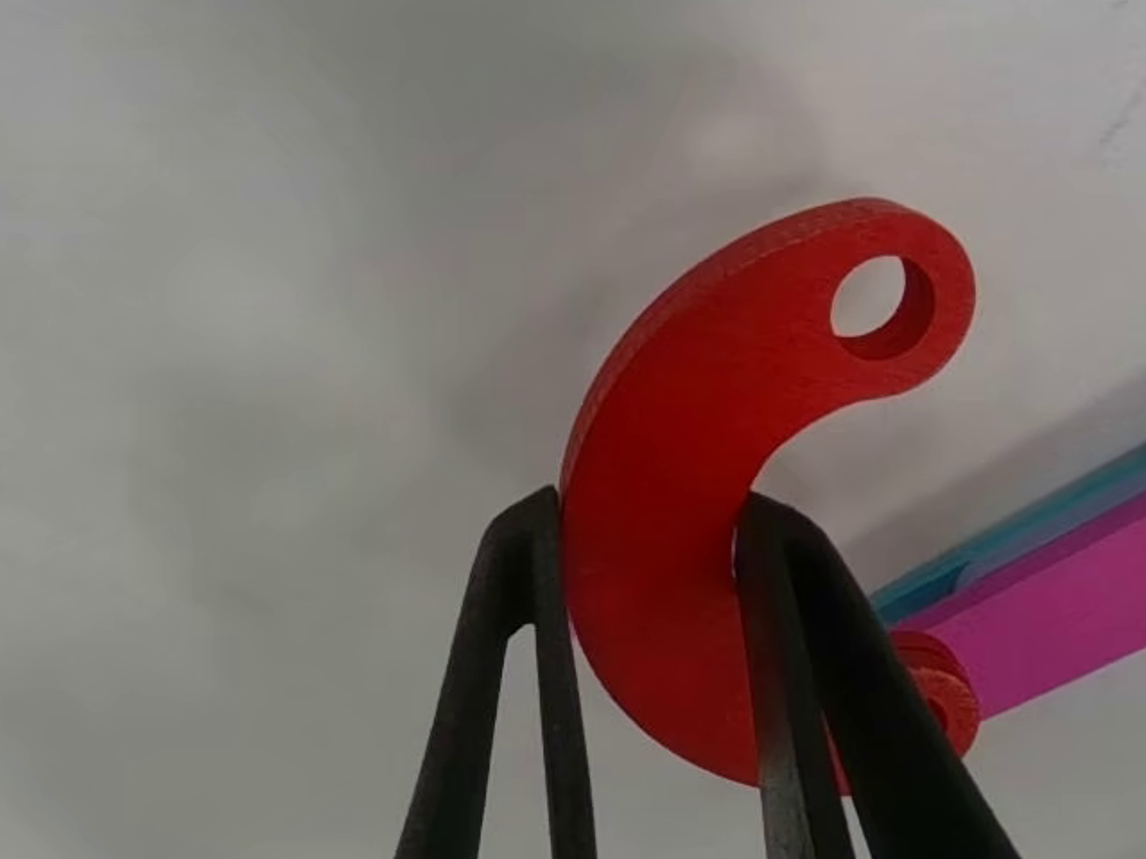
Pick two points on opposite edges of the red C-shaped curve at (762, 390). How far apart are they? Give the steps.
Physical size ≈ 6.1 cm
Opposite edges: (618, 702), (851, 201)
Apparent size = √((851 - 618)² + (702 - 201)²) = 553 px
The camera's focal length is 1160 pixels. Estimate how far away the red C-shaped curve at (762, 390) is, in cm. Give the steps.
Distance = focal length · physical size / apparent size = 1160 · 6.1 / 553 = 12.8 cm
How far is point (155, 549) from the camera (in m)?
0.181
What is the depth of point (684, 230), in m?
0.135
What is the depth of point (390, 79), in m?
0.128
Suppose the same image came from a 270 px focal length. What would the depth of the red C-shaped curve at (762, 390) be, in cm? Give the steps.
Distance = focal length · physical size / apparent size = 270 · 6.1 / 553 = 3.0 cm
